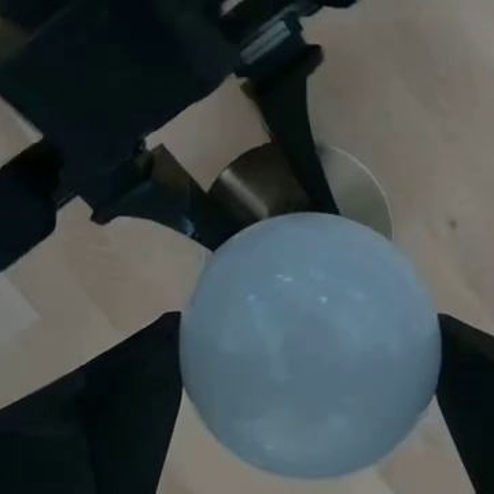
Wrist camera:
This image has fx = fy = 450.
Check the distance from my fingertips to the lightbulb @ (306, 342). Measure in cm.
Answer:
Close to 1.6 centimetres.
